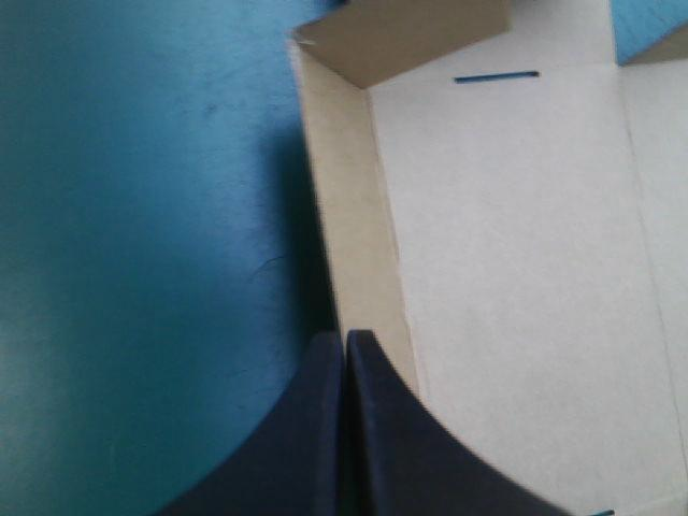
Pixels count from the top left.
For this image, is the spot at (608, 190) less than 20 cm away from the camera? No.
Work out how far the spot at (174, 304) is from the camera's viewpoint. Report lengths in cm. The depth is 28.5 cm.
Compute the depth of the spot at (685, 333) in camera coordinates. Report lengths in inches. 14.0 in from the camera.
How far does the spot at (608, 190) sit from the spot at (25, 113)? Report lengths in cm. roughly 34.6 cm
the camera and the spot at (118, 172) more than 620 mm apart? No.
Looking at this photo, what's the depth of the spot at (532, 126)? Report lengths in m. About 0.341 m.
